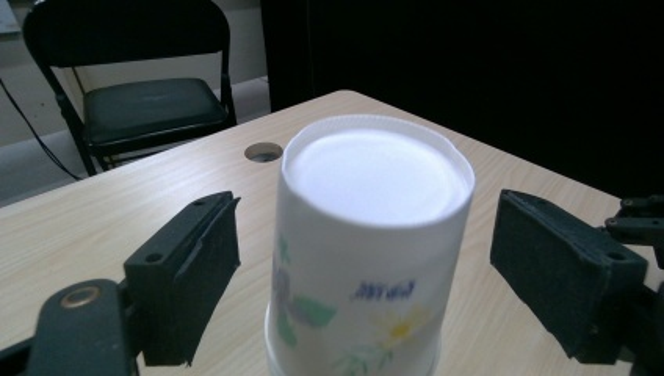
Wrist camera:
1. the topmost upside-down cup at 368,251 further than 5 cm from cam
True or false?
true
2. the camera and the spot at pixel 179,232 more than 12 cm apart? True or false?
false
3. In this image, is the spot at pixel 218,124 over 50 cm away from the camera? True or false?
true
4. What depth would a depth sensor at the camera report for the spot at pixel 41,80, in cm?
114.2 cm
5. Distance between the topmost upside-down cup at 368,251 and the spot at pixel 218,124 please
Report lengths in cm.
103.8 cm
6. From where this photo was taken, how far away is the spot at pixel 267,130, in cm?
48.9 cm
